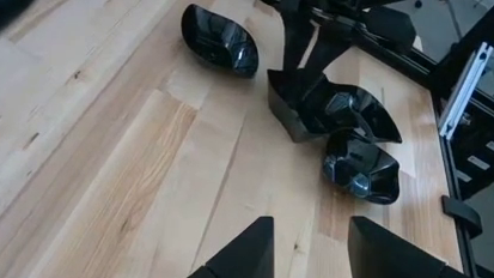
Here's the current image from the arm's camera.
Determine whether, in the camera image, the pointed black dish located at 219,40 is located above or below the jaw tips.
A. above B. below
A
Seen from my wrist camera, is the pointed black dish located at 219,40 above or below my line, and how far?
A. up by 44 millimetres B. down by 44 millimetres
A
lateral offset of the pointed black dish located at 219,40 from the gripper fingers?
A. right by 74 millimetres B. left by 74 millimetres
B
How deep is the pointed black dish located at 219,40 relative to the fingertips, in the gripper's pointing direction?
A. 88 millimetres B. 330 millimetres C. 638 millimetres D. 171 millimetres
B
